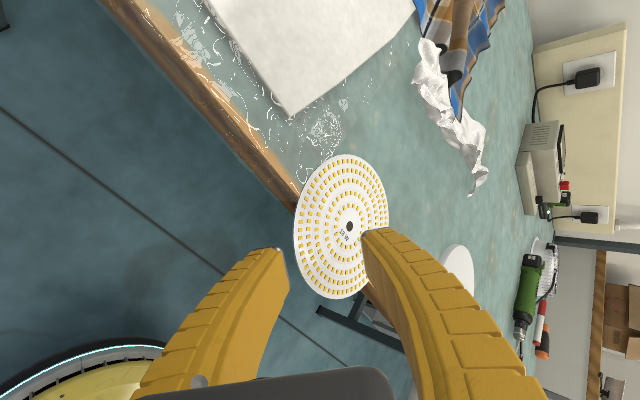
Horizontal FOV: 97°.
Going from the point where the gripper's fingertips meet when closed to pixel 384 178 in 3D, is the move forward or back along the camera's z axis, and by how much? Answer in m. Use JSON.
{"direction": "forward", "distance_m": 0.083}

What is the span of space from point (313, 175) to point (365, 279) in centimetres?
10.2

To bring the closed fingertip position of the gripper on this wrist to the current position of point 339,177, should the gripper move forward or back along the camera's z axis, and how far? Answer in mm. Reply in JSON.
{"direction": "forward", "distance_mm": 40}

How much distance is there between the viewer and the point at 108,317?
0.734 metres

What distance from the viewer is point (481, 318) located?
0.254 ft

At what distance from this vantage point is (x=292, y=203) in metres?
0.192

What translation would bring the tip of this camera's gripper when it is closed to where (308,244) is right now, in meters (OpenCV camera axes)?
(-0.010, -0.008, 0.020)

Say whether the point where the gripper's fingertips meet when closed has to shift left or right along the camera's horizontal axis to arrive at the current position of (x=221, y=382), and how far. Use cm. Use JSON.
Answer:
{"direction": "left", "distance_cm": 3.0}

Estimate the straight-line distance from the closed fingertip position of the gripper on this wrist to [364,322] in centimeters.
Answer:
150.7

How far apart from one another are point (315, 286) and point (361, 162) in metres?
0.100

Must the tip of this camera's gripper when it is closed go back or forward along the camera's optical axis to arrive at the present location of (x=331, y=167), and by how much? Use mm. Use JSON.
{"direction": "forward", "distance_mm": 34}

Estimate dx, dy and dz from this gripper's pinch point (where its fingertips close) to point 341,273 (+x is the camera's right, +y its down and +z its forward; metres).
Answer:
(0.013, 0.018, 0.044)

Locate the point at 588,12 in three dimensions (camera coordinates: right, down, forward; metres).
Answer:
(0.576, -0.402, 0.605)

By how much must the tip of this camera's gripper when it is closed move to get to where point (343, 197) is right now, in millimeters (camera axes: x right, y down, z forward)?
(15, -39, 44)

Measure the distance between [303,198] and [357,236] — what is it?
0.211 feet

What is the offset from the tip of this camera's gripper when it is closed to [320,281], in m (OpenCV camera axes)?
(-0.002, 0.020, 0.030)

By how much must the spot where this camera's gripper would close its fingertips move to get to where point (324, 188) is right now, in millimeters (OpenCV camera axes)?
(0, -45, 30)

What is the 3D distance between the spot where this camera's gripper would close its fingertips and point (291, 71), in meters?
0.115

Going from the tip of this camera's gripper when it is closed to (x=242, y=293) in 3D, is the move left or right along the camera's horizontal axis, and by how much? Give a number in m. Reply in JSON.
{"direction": "left", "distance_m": 0.035}

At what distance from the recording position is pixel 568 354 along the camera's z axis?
0.880 m
